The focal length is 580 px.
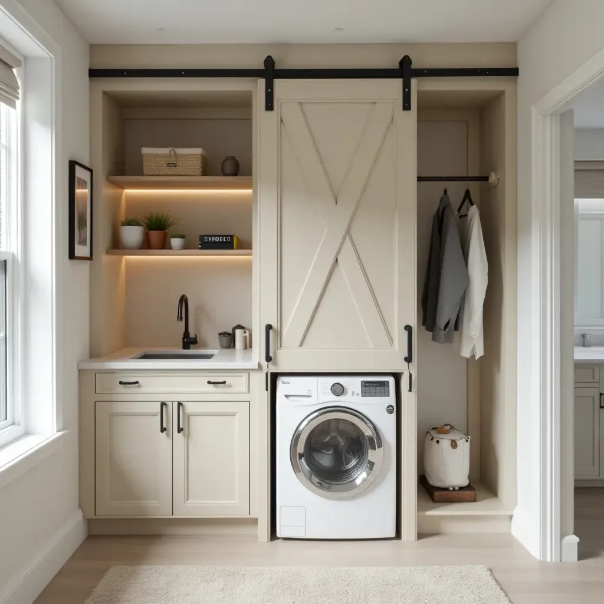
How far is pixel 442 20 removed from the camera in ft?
9.51

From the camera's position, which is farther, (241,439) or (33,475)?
(241,439)

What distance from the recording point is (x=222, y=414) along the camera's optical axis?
3102 mm

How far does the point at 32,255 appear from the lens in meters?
2.70

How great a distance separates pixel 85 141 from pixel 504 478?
9.65ft

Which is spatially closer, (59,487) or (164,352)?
(59,487)

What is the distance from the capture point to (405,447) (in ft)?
10.1

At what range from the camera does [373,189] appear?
307 cm

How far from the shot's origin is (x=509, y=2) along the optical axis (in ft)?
8.91

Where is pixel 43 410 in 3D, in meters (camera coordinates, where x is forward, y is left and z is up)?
(2.74, 1.22, -0.51)

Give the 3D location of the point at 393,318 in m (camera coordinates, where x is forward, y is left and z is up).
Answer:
(3.09, -0.49, -0.09)

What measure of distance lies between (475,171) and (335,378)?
5.32 ft

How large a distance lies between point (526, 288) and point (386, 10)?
1550mm

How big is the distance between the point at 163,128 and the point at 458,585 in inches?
120

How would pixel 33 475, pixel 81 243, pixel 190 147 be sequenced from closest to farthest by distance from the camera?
1. pixel 33 475
2. pixel 81 243
3. pixel 190 147

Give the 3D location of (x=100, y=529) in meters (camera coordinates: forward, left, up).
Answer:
(3.15, 1.10, -1.24)

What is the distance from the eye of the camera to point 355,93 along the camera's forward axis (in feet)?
10.1

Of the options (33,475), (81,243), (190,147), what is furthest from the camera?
(190,147)

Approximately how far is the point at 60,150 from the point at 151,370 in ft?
3.89

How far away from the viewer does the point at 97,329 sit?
323 centimetres

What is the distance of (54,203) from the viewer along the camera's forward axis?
8.96 ft

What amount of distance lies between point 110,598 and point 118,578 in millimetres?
175
